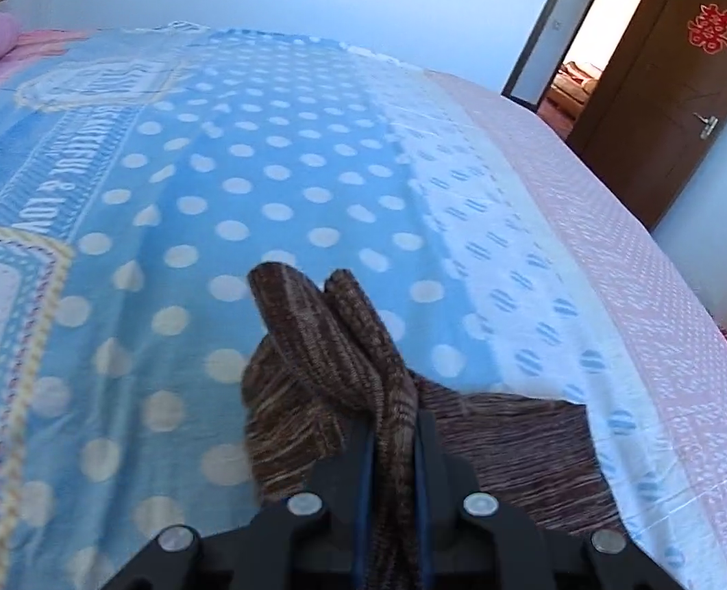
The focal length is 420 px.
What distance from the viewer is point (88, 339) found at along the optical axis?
0.841ft

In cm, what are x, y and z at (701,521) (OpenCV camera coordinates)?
(34.2, 22.8, 27.4)

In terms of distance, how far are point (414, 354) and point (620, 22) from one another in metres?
4.805

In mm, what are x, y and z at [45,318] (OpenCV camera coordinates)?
(-243, 14, 251)

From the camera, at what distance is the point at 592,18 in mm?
3096

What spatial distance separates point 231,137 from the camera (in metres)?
0.493

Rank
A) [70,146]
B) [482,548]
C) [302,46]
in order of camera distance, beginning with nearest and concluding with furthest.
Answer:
[482,548], [70,146], [302,46]

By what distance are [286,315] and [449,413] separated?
0.607 feet

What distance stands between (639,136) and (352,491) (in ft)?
8.935

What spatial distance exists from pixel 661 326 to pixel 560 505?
1.298ft

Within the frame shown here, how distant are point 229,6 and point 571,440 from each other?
199.5 cm

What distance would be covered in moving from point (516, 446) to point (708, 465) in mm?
299

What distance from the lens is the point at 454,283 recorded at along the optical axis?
1.320ft

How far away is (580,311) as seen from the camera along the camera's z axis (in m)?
0.447

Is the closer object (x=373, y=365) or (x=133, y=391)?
(x=373, y=365)

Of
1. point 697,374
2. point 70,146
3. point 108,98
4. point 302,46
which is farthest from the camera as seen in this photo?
point 302,46

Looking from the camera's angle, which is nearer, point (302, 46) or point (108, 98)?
point (108, 98)

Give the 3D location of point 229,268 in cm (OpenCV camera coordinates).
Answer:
(-11.5, -2.3, 34.8)

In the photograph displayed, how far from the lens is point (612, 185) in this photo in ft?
7.317

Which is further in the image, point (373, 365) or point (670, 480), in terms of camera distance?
point (670, 480)

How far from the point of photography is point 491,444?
0.274 meters

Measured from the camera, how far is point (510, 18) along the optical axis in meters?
1.742

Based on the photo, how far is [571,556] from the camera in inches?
2.24
